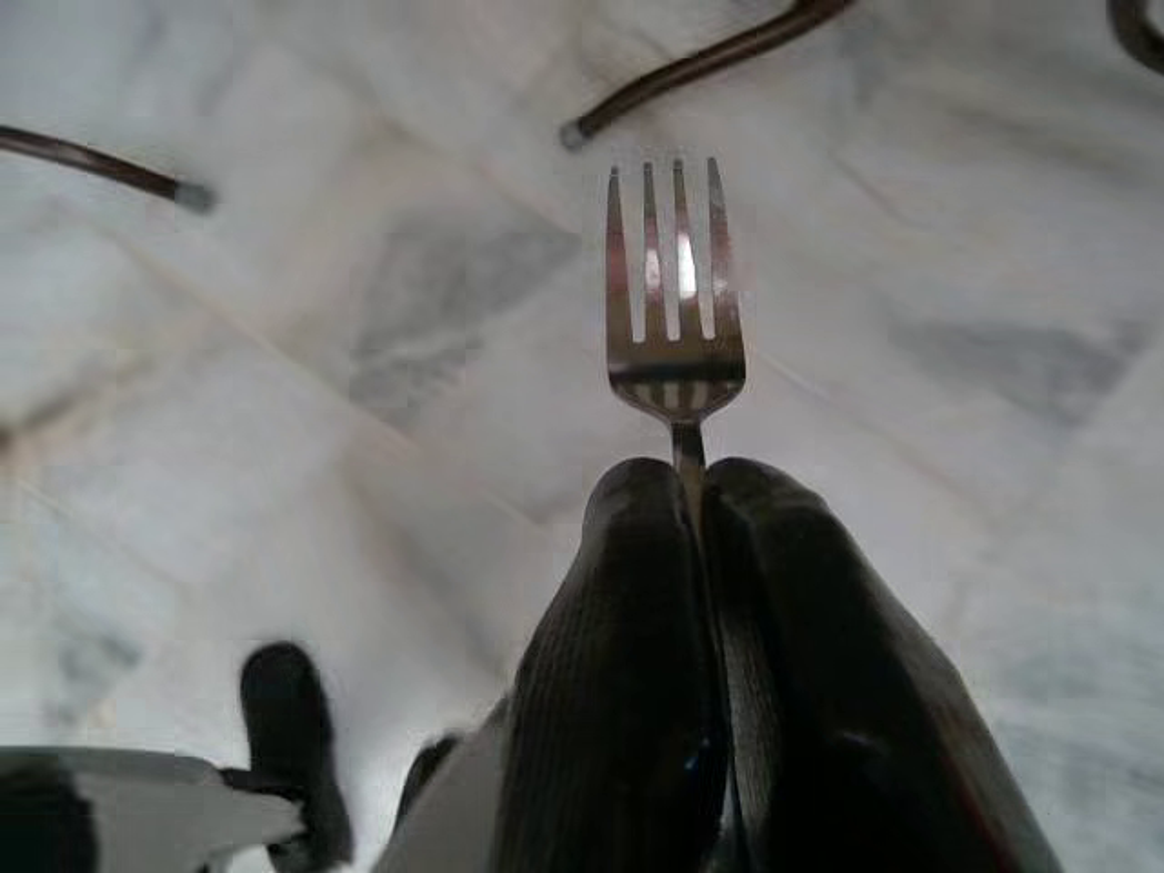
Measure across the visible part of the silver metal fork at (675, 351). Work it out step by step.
Physical size ≈ 2.3 cm
Edges: (607, 355), (743, 349)
Apparent size = √((743 - 607)² + (355 - 349)²) = 136 px
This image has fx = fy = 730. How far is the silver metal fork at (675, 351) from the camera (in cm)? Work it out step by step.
Distance from the camera = focal length · physical size / apparent size = 730 · 2.3 / 136 = 12.3 cm
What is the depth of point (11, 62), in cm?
85.8
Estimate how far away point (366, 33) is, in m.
0.83
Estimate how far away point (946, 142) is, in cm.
82.6
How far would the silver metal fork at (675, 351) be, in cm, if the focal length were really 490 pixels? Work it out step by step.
Distance from the camera = focal length · physical size / apparent size = 490 · 2.3 / 136 = 8.3 cm
